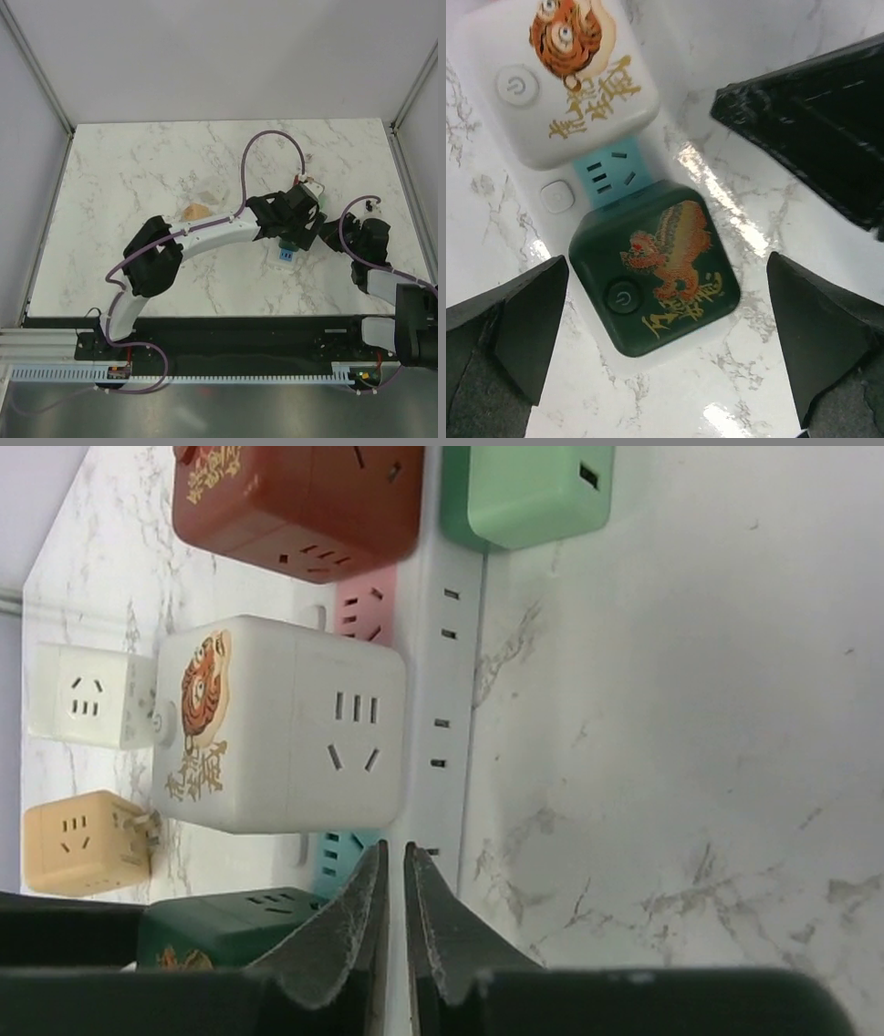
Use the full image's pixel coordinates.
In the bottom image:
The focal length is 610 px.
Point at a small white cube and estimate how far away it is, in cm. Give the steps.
Location: (89, 698)
Edges: (88, 744), (100, 649)
Size in pixels = √((100 − 88)² + (744 − 649)²) = 96 px
Real size ≈ 5.8 cm
Depth = focal length × real size / size in pixels = 610 × 5.8 / 96 = 36.9 cm
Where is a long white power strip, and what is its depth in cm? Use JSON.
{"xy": [456, 666], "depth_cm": 19.9}
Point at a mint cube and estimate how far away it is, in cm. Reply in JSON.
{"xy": [532, 463], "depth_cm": 16.0}
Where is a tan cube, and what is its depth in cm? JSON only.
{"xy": [89, 844], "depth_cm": 37.7}
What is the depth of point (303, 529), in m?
0.165
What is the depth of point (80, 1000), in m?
0.033
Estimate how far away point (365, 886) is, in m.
0.123
